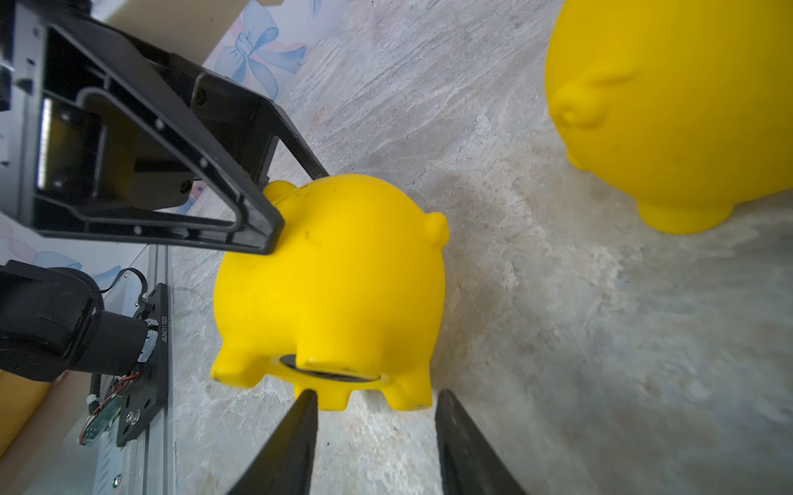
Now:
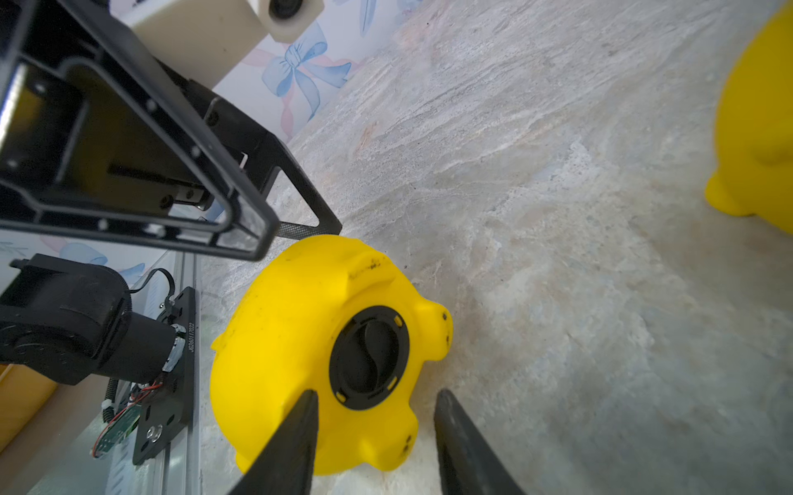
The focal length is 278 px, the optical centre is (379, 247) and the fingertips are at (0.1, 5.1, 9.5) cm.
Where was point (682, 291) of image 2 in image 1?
[543, 239]
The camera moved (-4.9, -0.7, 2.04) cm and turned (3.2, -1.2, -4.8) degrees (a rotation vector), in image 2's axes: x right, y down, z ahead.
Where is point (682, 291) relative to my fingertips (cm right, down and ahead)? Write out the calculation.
Match in image 1: (543, 239)
Lens distortion: small
Without the rotation = (543, 239) rotated by (-3.2, 1.2, 4.8) degrees = (551, 269)
Shift in x = 551 − 682 = -131 px
Pixels from centre = 551 − 379 = 172 px
Depth = (focal length × move right − pixels from centre × move ahead) ÷ shift = (278 × (-4.9) − 172 × 2.04) ÷ (-131) = (-1362.2 − 350.88) ÷ (-131) = -1713.08 ÷ (-131) = 13.1 cm
Right of the camera ≈ 14.4 cm
Down from the camera ≈ 1.9 cm
Offset = (right, down, depth) − fingertips = (14.4, 1.9, 13.1) − (0.1, 5.1, 9.5) = (14.3, -3.2, 3.6) cm
Between the fingers? no
